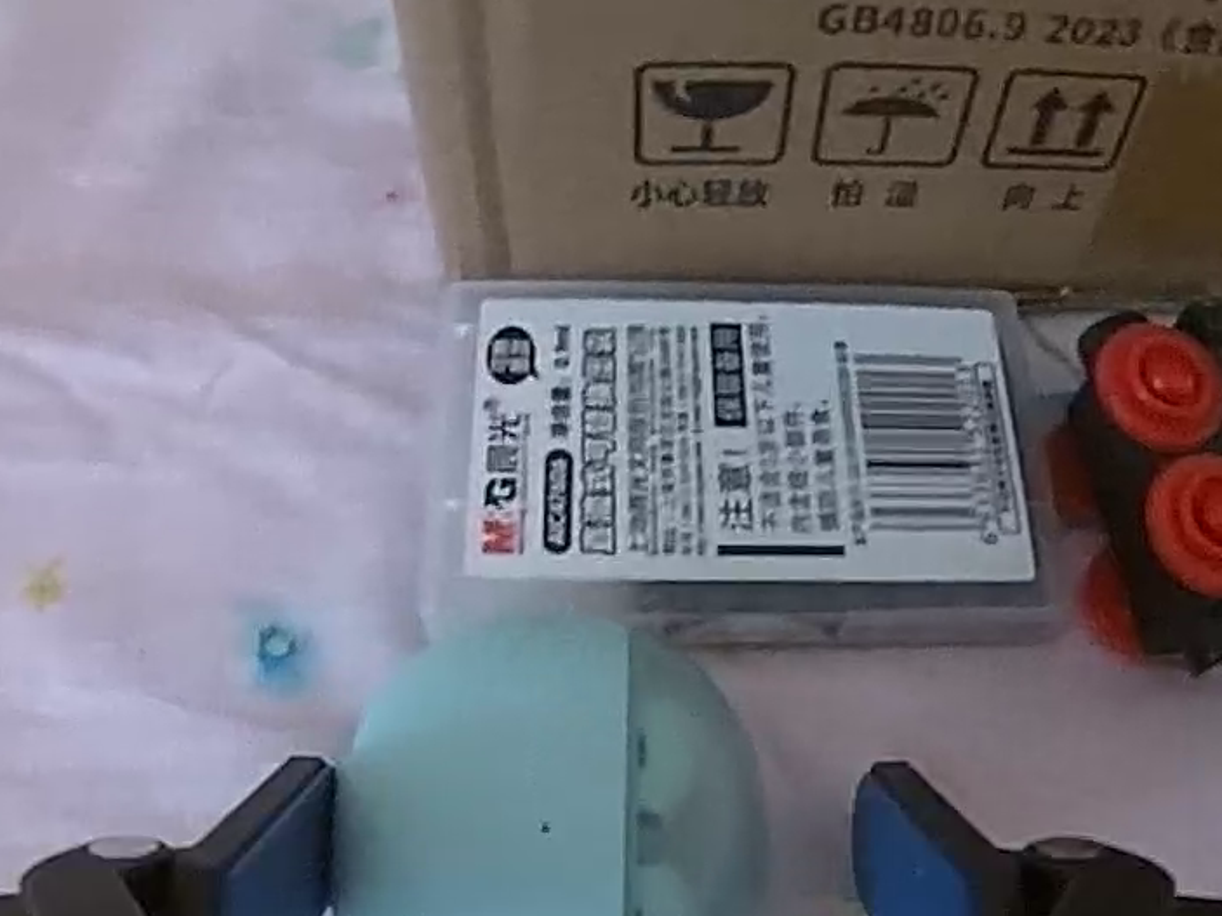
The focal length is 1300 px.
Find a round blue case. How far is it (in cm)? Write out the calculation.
Position in the image: (551, 861)
Edge pixels: (334, 858), (767, 858)
Span in the image = 767 - 334 = 433 px
Real span ≈ 4.7 cm
Depth = focal length × real span / span in the image = 1300 × 4.7 / 433 = 14.1 cm
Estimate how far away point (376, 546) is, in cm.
17.6
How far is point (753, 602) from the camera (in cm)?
16.4
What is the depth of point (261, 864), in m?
0.11
